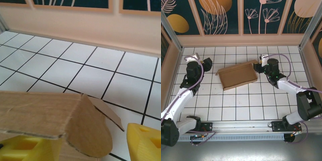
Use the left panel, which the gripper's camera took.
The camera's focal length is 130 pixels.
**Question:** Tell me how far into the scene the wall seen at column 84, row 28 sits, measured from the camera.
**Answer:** around 48.5 cm

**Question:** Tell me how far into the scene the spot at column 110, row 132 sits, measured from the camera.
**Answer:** around 25.8 cm

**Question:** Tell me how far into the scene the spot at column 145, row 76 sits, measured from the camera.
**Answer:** around 33.3 cm

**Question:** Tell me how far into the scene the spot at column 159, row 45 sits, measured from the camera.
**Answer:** around 38.4 cm

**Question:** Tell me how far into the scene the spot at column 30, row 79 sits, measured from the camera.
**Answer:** around 40.6 cm

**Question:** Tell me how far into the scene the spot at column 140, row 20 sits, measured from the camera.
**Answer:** around 36.6 cm

